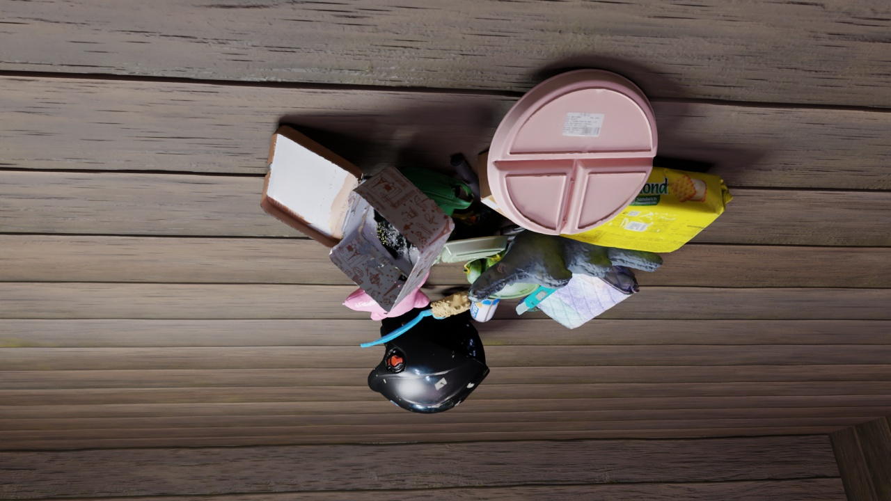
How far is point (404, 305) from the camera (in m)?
1.213
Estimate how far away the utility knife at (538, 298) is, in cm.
124.5
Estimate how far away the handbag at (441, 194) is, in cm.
96.5
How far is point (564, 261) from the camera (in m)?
0.991
